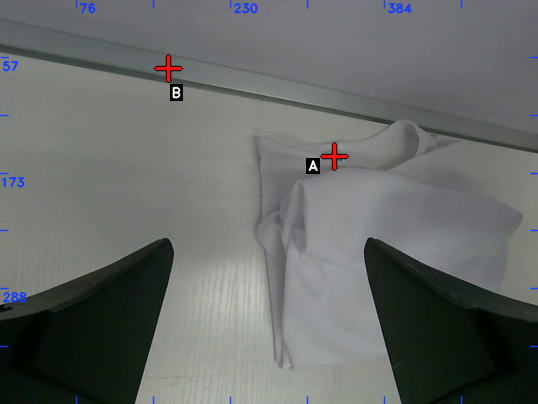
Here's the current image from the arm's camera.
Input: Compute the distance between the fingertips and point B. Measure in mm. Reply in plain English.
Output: Distance from the fingertips to point B: 229 mm.
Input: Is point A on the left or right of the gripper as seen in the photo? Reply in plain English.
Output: In this image, point A sits on the gripper's right.
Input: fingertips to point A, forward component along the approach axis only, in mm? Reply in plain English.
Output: Moving straight along its axis, the tool tip reaches the level of point A after 171 mm.
